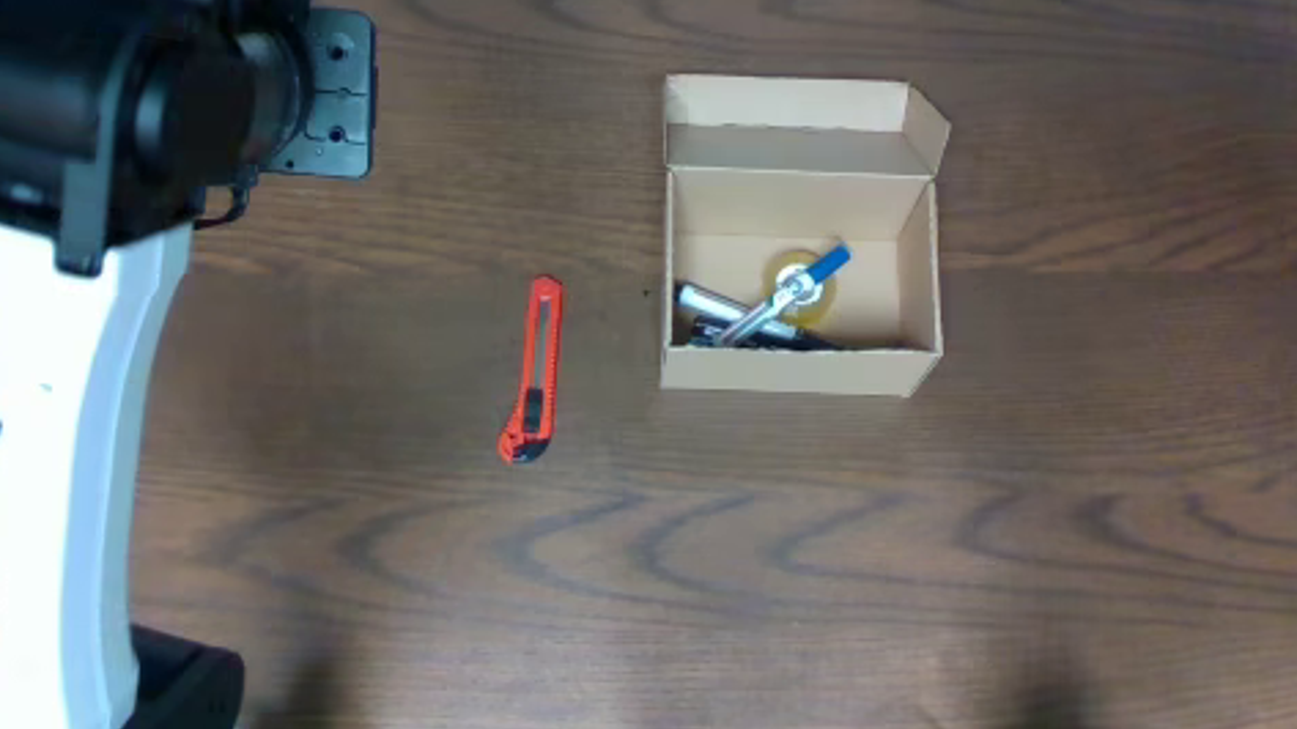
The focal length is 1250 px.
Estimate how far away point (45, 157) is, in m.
0.321
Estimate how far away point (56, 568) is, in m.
0.366
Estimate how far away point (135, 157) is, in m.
0.326
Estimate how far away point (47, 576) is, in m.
0.365
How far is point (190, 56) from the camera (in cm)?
33.4
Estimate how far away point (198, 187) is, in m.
0.368
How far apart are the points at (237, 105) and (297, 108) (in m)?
0.100
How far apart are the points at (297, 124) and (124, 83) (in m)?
0.168
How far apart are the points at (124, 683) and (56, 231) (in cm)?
16.9
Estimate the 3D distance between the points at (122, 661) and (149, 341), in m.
0.116
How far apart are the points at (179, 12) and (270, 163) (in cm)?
17.7
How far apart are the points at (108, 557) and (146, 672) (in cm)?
8.3
